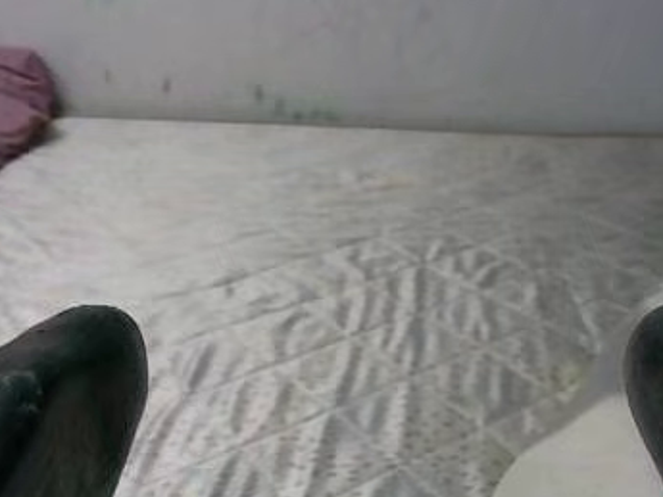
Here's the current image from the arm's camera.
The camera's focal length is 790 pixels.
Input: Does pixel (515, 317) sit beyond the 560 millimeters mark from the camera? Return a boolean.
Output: True
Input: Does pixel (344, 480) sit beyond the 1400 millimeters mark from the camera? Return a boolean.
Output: False
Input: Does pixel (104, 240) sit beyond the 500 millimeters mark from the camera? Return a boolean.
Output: True
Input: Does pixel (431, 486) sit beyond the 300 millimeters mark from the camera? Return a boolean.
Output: True
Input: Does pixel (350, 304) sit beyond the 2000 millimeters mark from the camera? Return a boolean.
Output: False
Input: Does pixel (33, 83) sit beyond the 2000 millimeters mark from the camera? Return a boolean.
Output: False
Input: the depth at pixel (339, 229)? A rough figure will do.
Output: Roughly 1073 millimeters
